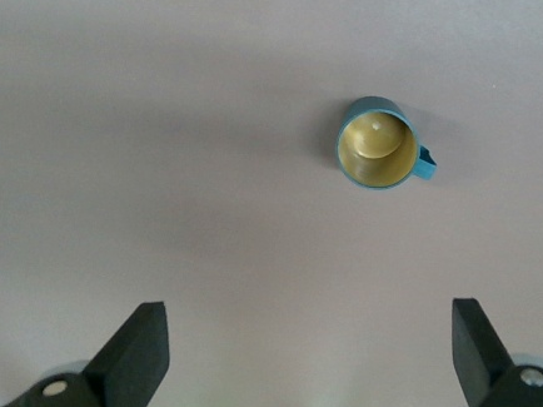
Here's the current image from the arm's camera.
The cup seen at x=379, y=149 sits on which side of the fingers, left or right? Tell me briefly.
From the hand's current position, the cup seen at x=379, y=149 is to the right.
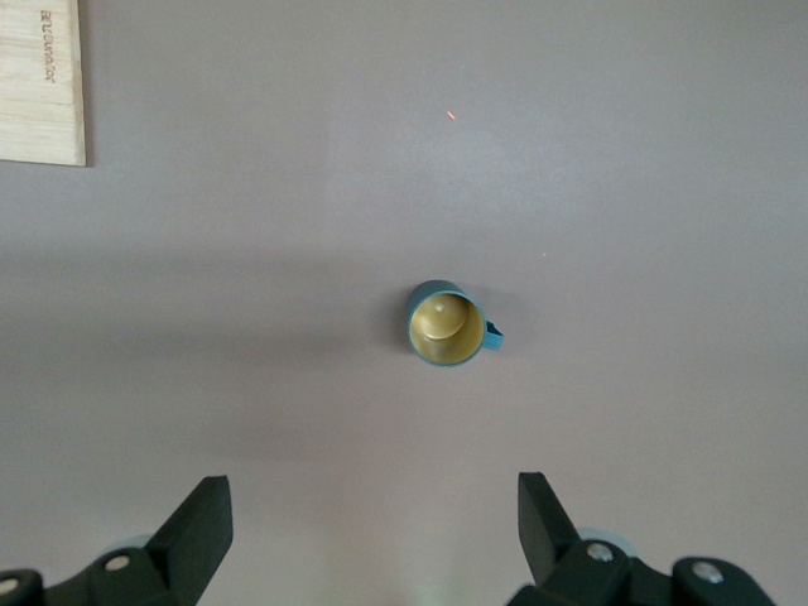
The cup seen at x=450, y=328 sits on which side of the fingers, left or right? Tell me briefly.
From the hand's current position, the cup seen at x=450, y=328 is to the right.
